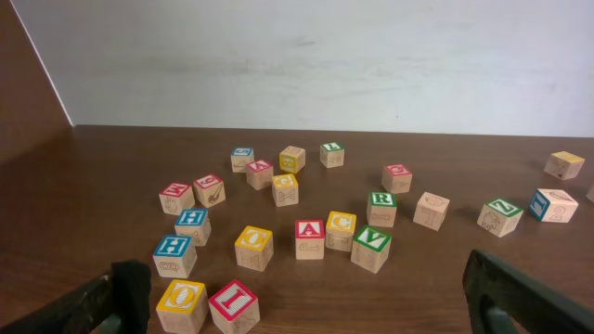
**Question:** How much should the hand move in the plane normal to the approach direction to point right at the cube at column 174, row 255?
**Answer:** To line the gripper up with the cube at column 174, row 255 in its own frame, it should move 12 cm to the left and 13 cm down.

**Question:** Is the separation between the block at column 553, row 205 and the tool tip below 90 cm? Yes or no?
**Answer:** Yes

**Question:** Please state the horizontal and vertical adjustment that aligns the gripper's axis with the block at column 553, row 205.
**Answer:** In the gripper's frame, pointing the fingers straight at the block at column 553, row 205 calls for a shift of 31 cm to the right and 13 cm down.

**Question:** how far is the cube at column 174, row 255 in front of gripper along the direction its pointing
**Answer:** Approx. 15 cm.

